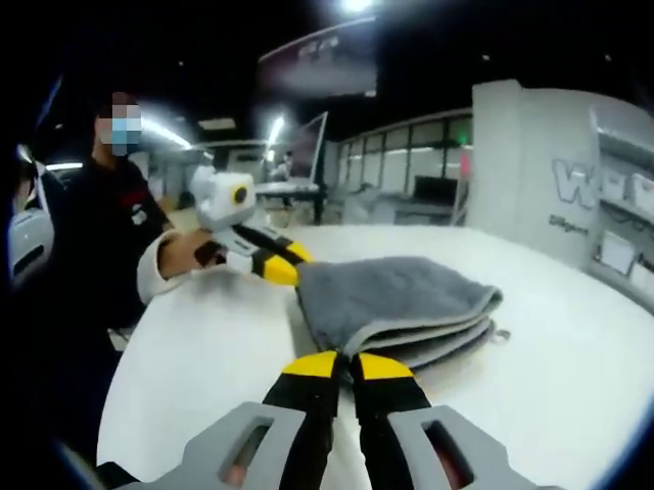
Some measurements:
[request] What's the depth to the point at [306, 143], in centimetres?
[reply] 68.6
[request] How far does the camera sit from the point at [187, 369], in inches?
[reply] 5.4
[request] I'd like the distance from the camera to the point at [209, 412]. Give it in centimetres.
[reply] 10.5
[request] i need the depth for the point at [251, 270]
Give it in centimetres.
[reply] 22.6
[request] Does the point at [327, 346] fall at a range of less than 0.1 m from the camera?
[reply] Nope
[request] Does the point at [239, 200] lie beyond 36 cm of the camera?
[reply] Nope
